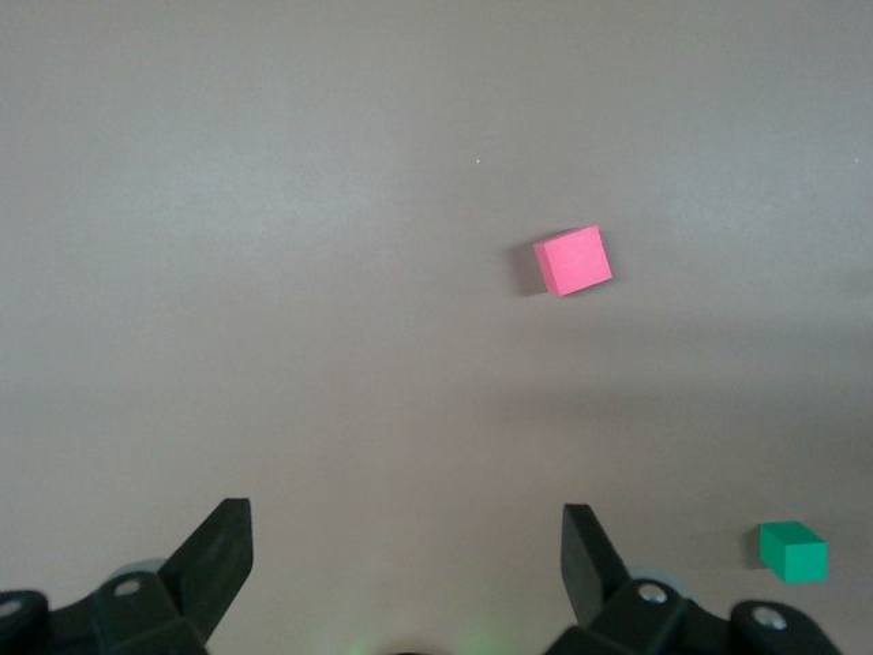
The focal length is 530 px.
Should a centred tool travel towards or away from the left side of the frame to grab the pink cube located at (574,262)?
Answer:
away from
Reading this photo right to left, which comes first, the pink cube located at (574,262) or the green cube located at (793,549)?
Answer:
the green cube
